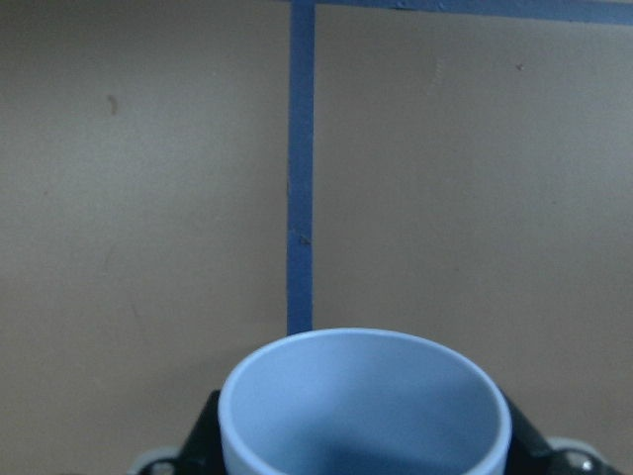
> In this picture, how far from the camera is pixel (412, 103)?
about 19.2 centimeters
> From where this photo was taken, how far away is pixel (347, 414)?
about 16.7 centimeters
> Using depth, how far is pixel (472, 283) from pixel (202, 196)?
about 11.6 centimeters
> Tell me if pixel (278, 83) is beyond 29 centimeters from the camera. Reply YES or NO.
NO
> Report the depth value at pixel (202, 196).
about 18.3 centimeters
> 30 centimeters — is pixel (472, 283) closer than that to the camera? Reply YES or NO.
YES
